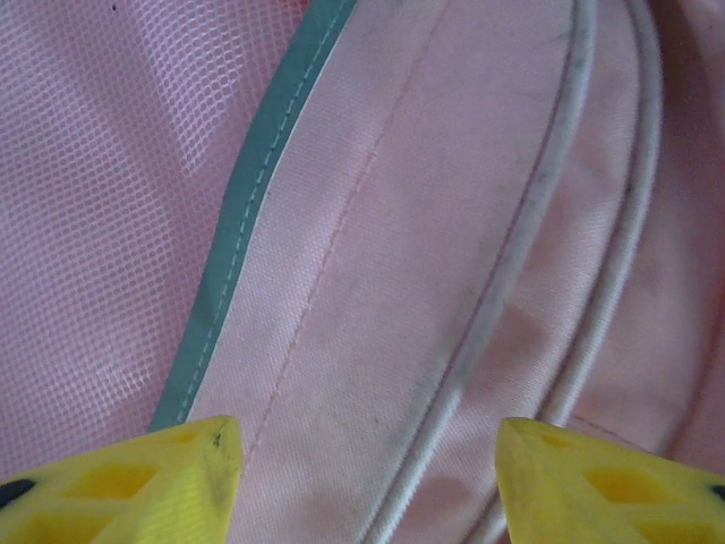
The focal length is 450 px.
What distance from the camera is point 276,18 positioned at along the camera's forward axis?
10.1 centimetres

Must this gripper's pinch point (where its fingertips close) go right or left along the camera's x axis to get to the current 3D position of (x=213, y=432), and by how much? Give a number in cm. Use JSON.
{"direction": "left", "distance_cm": 2.8}

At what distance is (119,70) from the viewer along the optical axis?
110 mm

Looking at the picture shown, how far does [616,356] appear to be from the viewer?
0.104 metres

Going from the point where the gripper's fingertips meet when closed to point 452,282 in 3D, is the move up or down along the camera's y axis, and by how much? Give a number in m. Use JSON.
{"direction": "up", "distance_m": 0.028}

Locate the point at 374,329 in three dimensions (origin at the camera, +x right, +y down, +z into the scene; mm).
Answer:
(2, 12, 94)

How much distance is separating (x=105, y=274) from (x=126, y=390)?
30 mm

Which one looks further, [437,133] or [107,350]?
[107,350]

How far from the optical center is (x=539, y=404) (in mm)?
102

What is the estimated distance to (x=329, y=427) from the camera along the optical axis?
0.315 feet

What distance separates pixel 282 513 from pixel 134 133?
9.7 centimetres

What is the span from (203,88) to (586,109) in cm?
8.9

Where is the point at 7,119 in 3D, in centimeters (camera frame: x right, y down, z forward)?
(-9.4, -4.0, 11.7)

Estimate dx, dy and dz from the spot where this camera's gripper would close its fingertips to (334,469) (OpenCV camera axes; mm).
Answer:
(-7, 13, 1)

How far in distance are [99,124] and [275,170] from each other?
5.2 cm

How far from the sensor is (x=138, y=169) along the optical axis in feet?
0.359

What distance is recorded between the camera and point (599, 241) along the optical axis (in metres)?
0.099

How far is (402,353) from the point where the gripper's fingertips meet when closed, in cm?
1.5

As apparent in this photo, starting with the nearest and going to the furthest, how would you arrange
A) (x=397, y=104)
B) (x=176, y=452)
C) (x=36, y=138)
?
(x=176, y=452) → (x=397, y=104) → (x=36, y=138)

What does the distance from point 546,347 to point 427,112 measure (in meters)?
0.058

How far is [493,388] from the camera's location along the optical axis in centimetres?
10.1

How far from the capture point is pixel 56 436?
0.383 ft

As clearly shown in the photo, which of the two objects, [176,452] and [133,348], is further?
[133,348]

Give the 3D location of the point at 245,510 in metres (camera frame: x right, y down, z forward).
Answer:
(-0.027, 0.054, 0.100)

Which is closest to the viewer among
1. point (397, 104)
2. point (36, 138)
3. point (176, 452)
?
point (176, 452)

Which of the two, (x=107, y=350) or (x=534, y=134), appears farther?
(x=107, y=350)

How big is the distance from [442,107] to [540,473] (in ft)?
0.233
